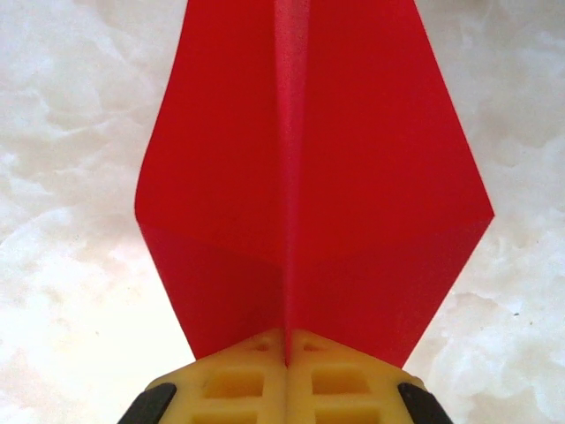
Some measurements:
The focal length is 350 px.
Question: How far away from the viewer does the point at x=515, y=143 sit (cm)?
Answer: 13.5cm

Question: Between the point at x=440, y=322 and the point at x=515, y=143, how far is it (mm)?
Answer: 79mm

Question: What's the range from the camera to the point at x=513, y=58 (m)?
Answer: 0.129m

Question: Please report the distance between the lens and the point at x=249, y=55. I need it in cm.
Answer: 11.2cm

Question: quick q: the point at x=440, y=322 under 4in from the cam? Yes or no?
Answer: No

